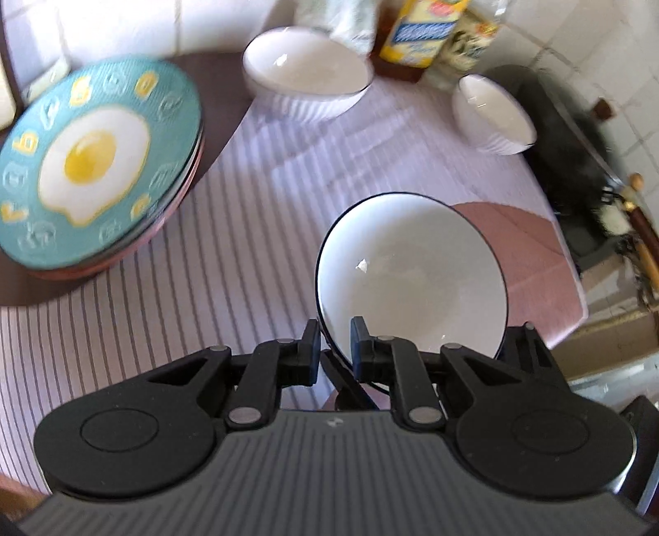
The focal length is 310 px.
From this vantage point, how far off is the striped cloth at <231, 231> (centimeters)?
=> 20.7 centimeters
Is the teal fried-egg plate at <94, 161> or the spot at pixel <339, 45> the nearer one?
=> The teal fried-egg plate at <94, 161>
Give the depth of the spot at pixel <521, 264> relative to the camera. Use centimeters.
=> 28.0 centimeters
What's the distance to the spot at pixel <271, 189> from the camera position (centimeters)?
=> 22.8 centimeters
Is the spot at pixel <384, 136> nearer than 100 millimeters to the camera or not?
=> No
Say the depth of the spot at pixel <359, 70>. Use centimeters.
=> 25.0 centimeters
